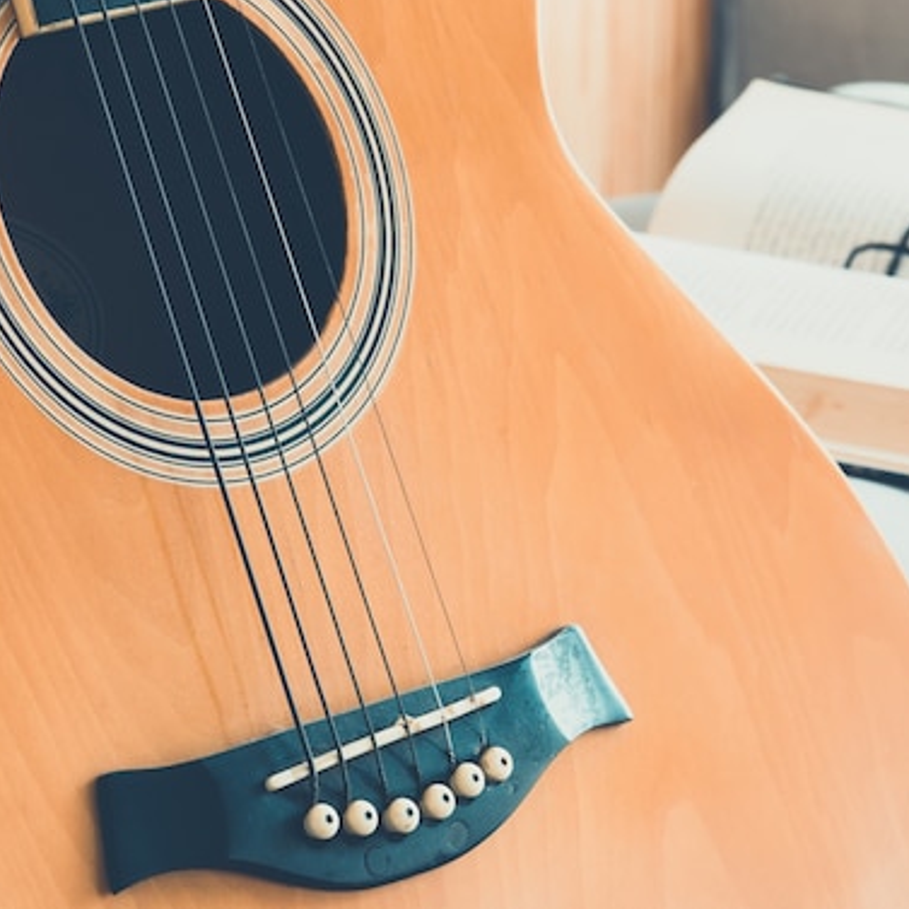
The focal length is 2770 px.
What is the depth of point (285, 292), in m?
0.749
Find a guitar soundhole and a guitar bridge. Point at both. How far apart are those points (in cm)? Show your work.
Guitar soundhole: at (169, 196), depth ≈ 73.7 cm
Guitar bridge: at (379, 796), depth ≈ 71.4 cm
Offset in the image plane ≈ 16.7 cm
Depth offset = 73.7 - 71.4 = 2.3 cm
Total distance = sqrt(offset in the image plane^2 + depth offset^2) = sqrt(16.7^2 + 2.3^2) = 16.9 cm
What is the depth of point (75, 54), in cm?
72.7
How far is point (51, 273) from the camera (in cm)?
72.0
